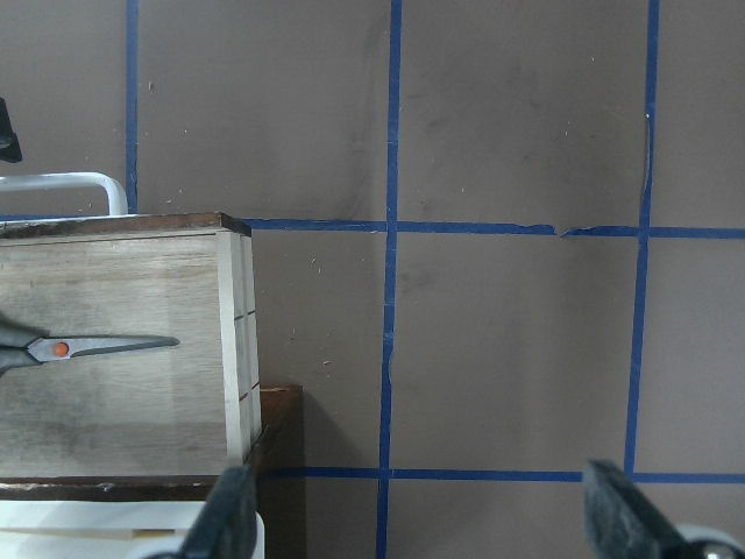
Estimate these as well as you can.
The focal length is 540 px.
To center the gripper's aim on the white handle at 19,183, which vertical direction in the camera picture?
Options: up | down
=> up
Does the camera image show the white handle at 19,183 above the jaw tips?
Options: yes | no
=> yes
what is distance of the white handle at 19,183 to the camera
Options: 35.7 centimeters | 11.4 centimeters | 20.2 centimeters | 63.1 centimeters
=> 35.7 centimeters
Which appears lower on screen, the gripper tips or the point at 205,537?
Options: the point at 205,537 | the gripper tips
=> the point at 205,537
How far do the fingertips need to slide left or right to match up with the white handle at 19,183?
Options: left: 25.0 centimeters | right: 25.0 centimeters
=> left: 25.0 centimeters
